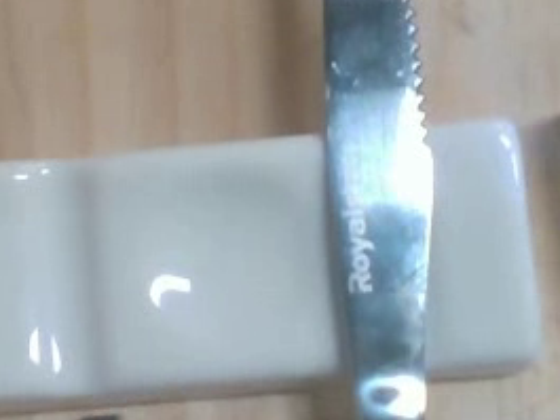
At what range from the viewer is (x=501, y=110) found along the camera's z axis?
0.251 metres

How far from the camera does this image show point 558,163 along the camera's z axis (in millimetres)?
249

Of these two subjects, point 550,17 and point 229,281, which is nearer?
point 229,281

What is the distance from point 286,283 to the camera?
0.728 ft

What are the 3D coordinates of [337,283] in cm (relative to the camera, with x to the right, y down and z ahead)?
(1.0, 1.3, 22.2)

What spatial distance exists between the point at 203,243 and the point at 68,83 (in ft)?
0.160

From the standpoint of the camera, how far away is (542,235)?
245mm

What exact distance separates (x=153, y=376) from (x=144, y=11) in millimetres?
76

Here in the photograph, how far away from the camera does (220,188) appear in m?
0.224

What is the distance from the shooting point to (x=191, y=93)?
0.813ft

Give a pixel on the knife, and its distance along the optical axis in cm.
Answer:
(372, 144), 22.6 cm

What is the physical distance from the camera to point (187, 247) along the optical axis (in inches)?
8.74

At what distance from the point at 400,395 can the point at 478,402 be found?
21mm

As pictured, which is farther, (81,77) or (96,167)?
(81,77)

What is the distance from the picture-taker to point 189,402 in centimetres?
23.3

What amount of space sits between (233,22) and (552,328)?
8.4 cm

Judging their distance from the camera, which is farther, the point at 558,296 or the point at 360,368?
the point at 558,296

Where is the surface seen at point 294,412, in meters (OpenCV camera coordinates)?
(0.003, 0.037, 0.235)
